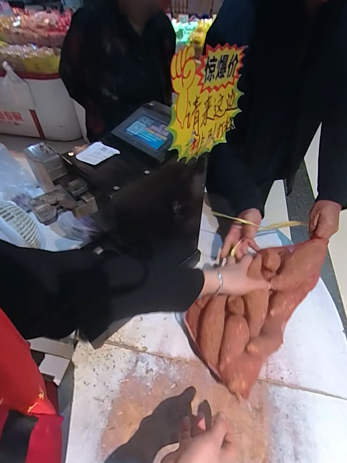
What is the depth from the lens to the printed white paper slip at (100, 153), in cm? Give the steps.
Edges: (75, 157), (120, 152)
True span across the view ≈ 7.8 cm
Apparent span = √((120 − 75)² + (157 − 152)²) = 45 px
Focal length ≈ 250 px
Distance from the camera = focal length × true span / apparent span = 250 × 7.8 / 45 = 43.3 cm
